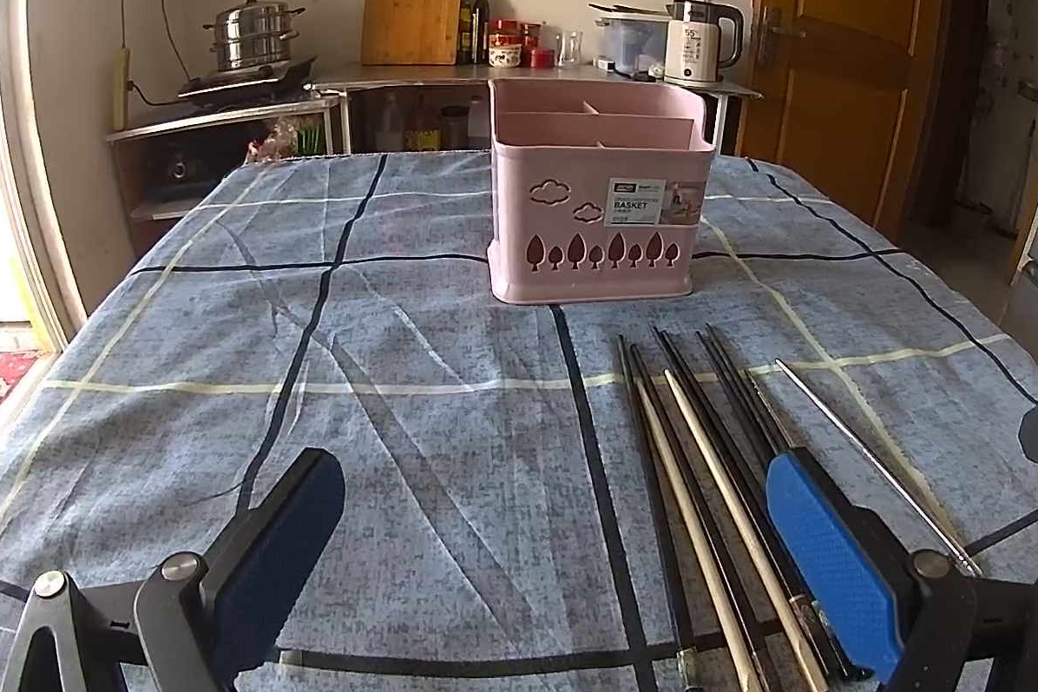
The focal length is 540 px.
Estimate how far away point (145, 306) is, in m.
0.327
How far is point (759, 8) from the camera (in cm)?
130.8
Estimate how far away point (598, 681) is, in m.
0.151
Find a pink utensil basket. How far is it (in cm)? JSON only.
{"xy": [600, 168], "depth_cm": 33.0}
